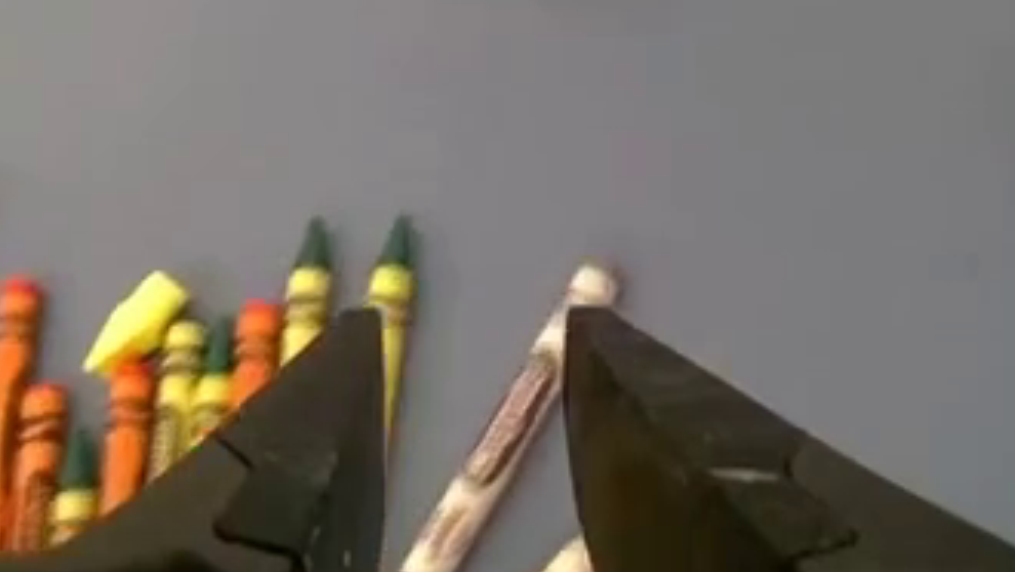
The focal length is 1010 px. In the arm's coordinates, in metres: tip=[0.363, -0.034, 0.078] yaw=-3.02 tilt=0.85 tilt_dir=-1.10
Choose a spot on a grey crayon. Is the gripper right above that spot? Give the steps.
Grey crayon: pixel (484, 472)
Where the gripper would land: (616, 472)
Offset right in the picture ≈ -0.023 m
Offset up in the picture ≈ 0.001 m
Picture right, in the arm's axes = (cos(yaw), sin(yaw)) = (cos(-3.02), sin(-3.02)) = (-0.993, -0.121)
Picture up, in the arm's axes = (-sin(yaw), cos(yaw)) = (0.121, -0.993)
Move = offset right × picture right + offset up × picture up = -0.023 × (-0.993, -0.121) + 0.001 × (0.121, -0.993) = (0.023, 0.002) m
New position = tip + move = (0.363, -0.034) + (0.023, 0.002) = (0.386, -0.032) m
Distance to move = √(0.023² + 0.002²) = 0.023 m
Lined up (within 0.02 m)? 0.023 ≥ 0.02, so no
